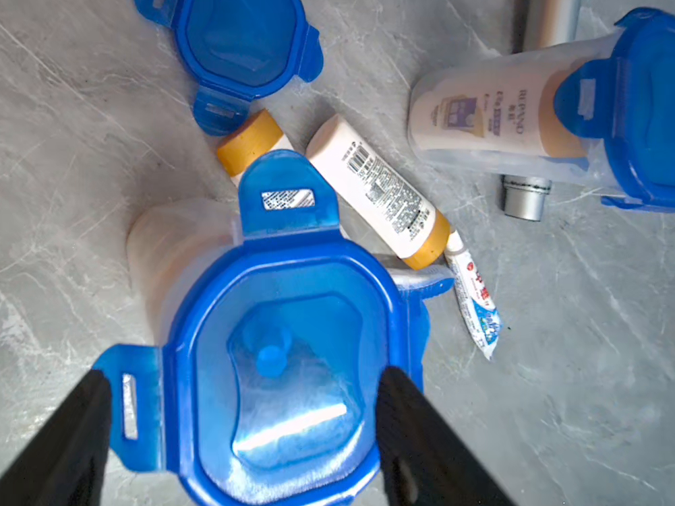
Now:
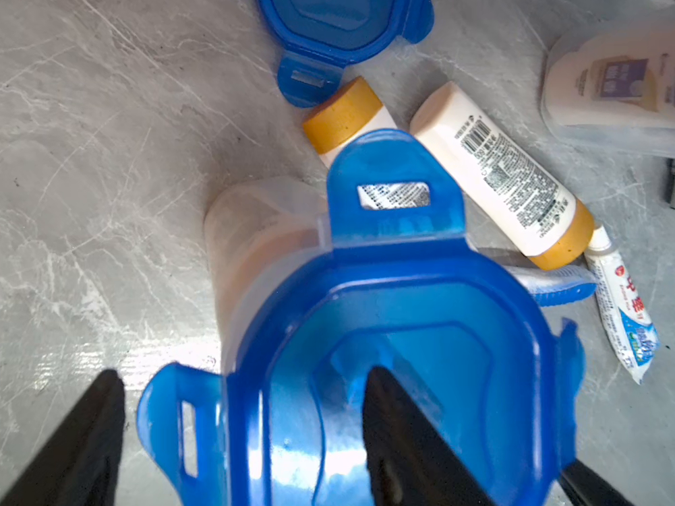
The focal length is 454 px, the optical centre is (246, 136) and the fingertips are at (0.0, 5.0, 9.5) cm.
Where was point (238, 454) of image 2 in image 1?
[171, 410]
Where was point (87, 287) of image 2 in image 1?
[8, 312]
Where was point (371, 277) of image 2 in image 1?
[272, 262]
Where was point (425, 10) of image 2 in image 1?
[316, 54]
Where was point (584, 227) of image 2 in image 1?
[443, 231]
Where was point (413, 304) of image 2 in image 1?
[303, 280]
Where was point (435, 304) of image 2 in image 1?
[319, 280]
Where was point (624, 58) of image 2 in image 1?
[461, 96]
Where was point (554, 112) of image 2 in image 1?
[417, 139]
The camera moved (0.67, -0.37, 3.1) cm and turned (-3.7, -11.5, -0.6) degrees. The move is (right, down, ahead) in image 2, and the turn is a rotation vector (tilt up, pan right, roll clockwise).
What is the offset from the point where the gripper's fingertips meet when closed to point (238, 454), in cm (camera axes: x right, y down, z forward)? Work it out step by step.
In image 1: (171, 410)
Lens distortion: small
Without the rotation = (171, 410) rotated by (3.7, 11.5, 0.6) degrees = (261, 368)
Disparity in y = 368 − 454 = -86 px
Pixels from centre = 368 − 136 = 232 px
Depth = (focal length × move down − pixels from centre × move ahead) / disparity = (454 × (-0.37) − 232 × 3.1) / (-86) = (-167.98 − 719.2) / (-86) = -887.18 / (-86) = 10.3 cm
Right of the camera ≈ -0.2 cm
Down from the camera ≈ 6.8 cm
Offset = (right, down, depth) − fingertips = (-0.2, 6.8, 10.3) − (0.0, 5.0, 9.5) = (-0.2, 1.8, 0.8) cm
Would closing now pinch that exact spot? no
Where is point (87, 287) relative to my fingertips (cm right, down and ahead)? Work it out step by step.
In image 1: (8, 312)
Lens distortion: small
Without the rotation = (8, 312) rotated by (3.7, 11.5, 0.6) degrees = (117, 265)
Disparity in x = 117 − 87 = 30 px
Pixels from centre = 117 − 246 = -129 px
Depth = (focal length × move right − pixels from centre × move ahead) / disparity = (454 × 0.67 − (-129) × 3.1) / 30 = (304.18 − (-399.9)) / 30 = 704.08 / 30 = 23.5 cm
Right of the camera ≈ -8.2 cm
Down from the camera ≈ 7.3 cm
Offset = (right, down, depth) − fingertips = (-8.2, 7.3, 23.5) − (0.0, 5.0, 9.5) = (-8.2, 2.3, 14.0) cm
Would closing now pinch that exact spot? no
